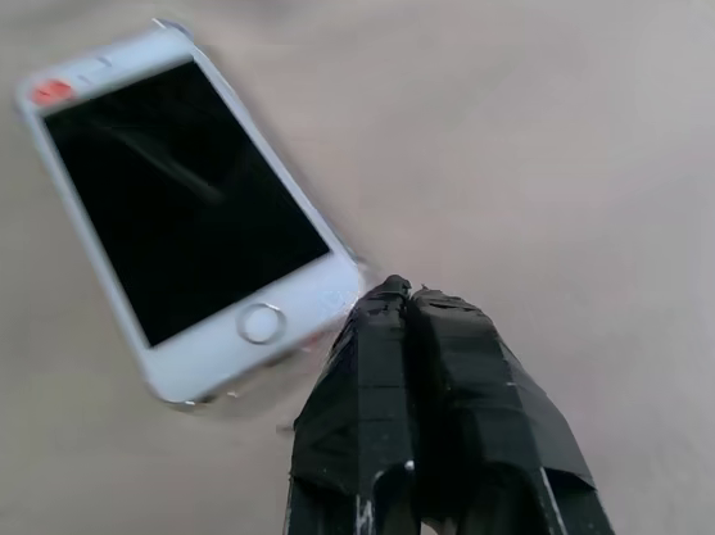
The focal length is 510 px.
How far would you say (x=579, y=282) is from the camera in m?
0.138

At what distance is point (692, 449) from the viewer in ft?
0.397

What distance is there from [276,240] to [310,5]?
97mm

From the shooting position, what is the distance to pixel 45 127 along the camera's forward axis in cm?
16.2

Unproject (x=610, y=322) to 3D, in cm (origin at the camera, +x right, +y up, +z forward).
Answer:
(6.7, -1.5, 13.3)

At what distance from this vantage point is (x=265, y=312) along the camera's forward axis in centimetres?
13.6

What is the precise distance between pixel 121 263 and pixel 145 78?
71 millimetres

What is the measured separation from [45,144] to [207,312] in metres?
0.082

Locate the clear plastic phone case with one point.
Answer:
(347, 268)

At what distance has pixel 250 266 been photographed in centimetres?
14.1

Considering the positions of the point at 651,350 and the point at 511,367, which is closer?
the point at 511,367

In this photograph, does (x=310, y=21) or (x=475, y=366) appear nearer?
(x=475, y=366)

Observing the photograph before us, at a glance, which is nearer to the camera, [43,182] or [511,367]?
[511,367]

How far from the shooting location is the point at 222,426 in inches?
5.04

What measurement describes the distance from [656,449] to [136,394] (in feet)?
0.429

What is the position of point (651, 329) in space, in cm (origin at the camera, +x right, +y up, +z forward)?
(7.7, -1.6, 13.3)

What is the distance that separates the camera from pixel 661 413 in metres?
0.124

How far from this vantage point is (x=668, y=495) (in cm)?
11.7
